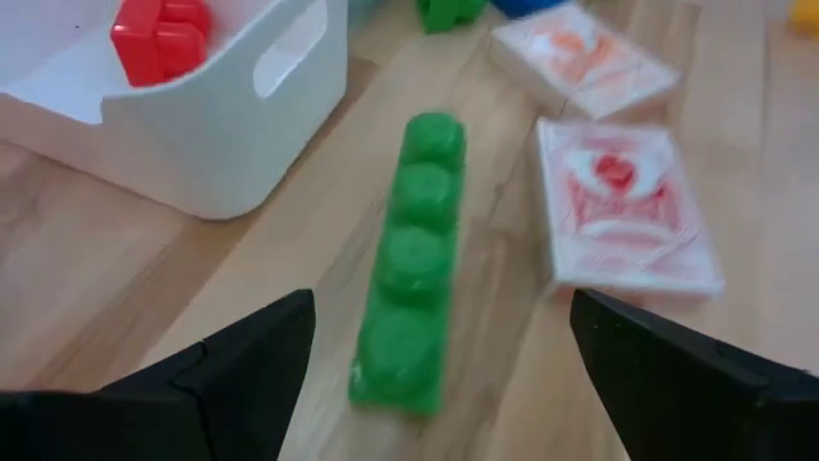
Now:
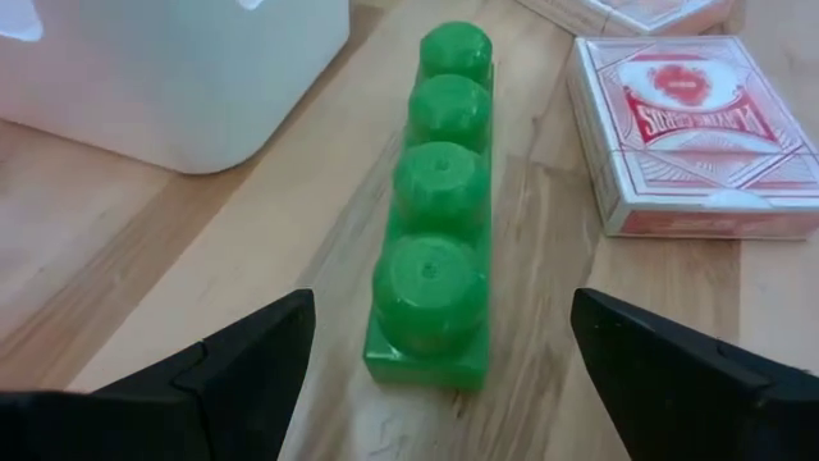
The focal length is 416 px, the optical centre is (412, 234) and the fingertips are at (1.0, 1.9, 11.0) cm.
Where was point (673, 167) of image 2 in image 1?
[597, 248]
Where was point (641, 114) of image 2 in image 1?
[579, 199]
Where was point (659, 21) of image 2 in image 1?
[605, 110]
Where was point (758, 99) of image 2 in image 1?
[671, 193]
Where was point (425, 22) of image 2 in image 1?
[415, 80]
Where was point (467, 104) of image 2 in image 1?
[439, 192]
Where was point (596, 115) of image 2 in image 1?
[545, 196]
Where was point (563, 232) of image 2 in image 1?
[510, 292]
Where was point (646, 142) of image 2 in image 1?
[580, 225]
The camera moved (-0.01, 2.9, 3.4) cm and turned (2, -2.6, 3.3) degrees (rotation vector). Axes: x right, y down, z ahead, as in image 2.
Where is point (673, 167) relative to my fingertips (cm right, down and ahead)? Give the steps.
In image 1: (597, 248)
Lens distortion: small
Without the rotation = (597, 248) rotated by (-2, 2.6, -3.3) degrees = (621, 252)
Shift in y = 252 - 167 = 85 px
Pixels from centre = 252 - 234 = 18 px
Depth = (focal length × move down - pixels from centre × move ahead) / shift = (416 × 2.9 - 18 × 3.4) / 85 = (1206.4 - 61.2) / 85 = 1145.2 / 85 = 13.5 cm
Right of the camera = (x - centre x) × depth / focal length = (673 - 412) × 13.5 / 416 = 8.5 cm
Down from the camera = (y - centre y) × depth / focal length = (167 - 234) × 13.5 / 416 = -2.2 cm
Offset = (right, down, depth) - fingertips = (8.5, -2.2, 13.5) - (1.0, 1.9, 11.0) = (7.5, -4.1, 2.5) cm
If I closed now, would that point be between the fingertips? no
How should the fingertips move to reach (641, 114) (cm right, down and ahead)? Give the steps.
In image 1: (579, 199)
Lens distortion: small
Without the rotation = (579, 199) rotated by (-2, 2.6, -3.3) degrees = (599, 203)
Shift in y = 203 - 114 = 89 px
Pixels from centre = 203 - 234 = -31 px
Depth = (focal length × move down - pixels from centre × move ahead) / shift = (416 × 2.9 - (-31) × 3.4) / 89 = (1206.4 - (-105.4)) / 89 = 1311.8 / 89 = 14.7 cm
Right of the camera ≈ 8.2 cm
Down from the camera ≈ -4.3 cm
Offset = (right, down, depth) - fingertips = (8.2, -4.3, 14.7) - (1.0, 1.9, 11.0) = (7.2, -6.2, 3.7) cm
If I closed now, would that point be between the fingertips? no
